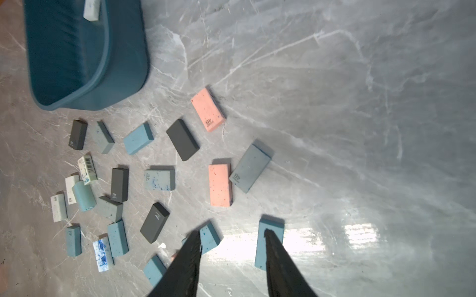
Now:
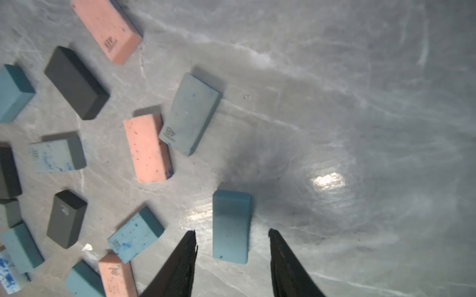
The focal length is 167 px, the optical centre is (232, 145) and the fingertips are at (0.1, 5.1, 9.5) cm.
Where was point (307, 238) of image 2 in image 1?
[324, 264]
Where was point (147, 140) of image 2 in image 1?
[221, 179]
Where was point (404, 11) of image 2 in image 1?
[386, 127]
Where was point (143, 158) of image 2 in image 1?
[217, 190]
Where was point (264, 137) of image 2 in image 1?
[296, 188]
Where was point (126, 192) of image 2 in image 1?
[198, 210]
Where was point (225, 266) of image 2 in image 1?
[262, 277]
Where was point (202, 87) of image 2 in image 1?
[260, 154]
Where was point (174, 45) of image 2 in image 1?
[244, 126]
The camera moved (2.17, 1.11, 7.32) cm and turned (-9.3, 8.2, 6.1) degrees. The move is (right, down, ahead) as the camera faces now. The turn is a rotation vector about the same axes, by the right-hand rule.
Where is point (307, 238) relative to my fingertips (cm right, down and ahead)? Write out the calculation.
In image 1: (324, 264)
Lens distortion: small, but non-square pixels can throw off triangulation
Depth by eye ≈ 11.3 cm
Right of the camera ≈ 5.1 cm
Down from the camera ≈ 5.9 cm
From the fingertips = (right, down, depth) - fingertips = (5.1, 5.9, 11.3) - (0.1, 5.1, 9.5) = (5.0, 0.8, 1.8) cm
Is that point where the fingertips would close? no
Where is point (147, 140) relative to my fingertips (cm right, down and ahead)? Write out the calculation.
In image 1: (221, 179)
Lens distortion: small
Corrected for the turn = (221, 179) rotated by (9.3, -8.2, -6.1) degrees = (199, 154)
Shift in x = 199 - 147 = 52 px
Pixels from centre = 199 - 232 = -33 px
Depth = (focal length × move right - pixels from centre × move ahead) / shift = (167 × 2.17 - (-33) × 7.32) / 52 = (362.39 - (-241.56)) / 52 = 603.95 / 52 = 11.6 cm
Right of the camera = (x - centre x) × depth / focal length = (147 - 232) × 11.6 / 167 = -5.9 cm
Down from the camera = (y - centre y) × depth / focal length = (140 - 145) × 11.6 / 167 = -0.3 cm
From the fingertips = (right, down, depth) - fingertips = (-5.9, -0.3, 11.6) - (0.1, 5.1, 9.5) = (-6.0, -5.4, 2.1) cm
Is that point where the fingertips would close? no
